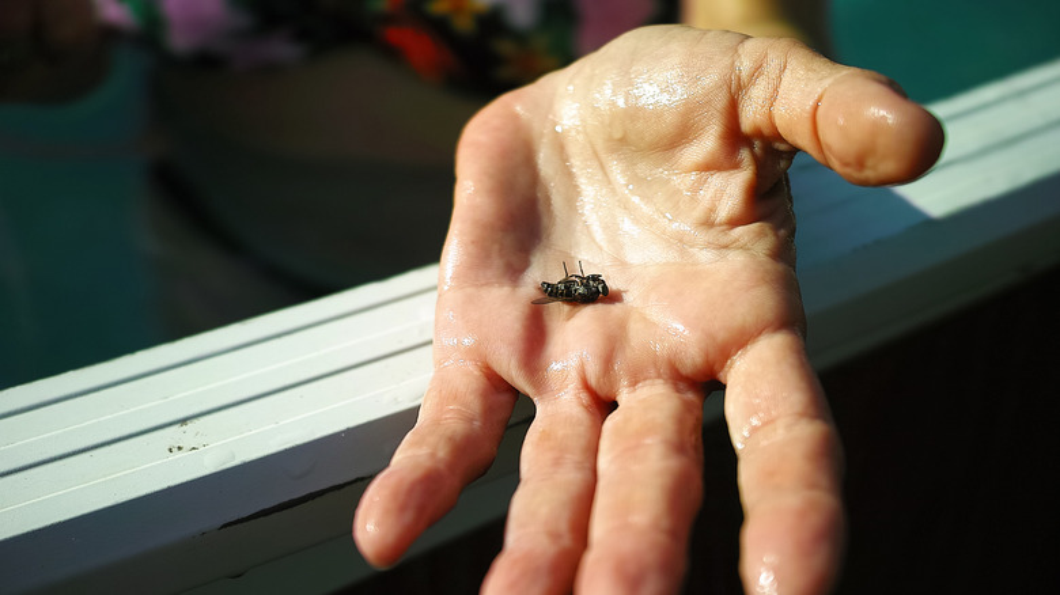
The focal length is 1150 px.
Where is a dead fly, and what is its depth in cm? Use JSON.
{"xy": [574, 288], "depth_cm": 25.2}
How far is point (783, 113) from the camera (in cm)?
23.1
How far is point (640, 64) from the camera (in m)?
0.269
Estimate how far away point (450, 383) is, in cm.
23.5
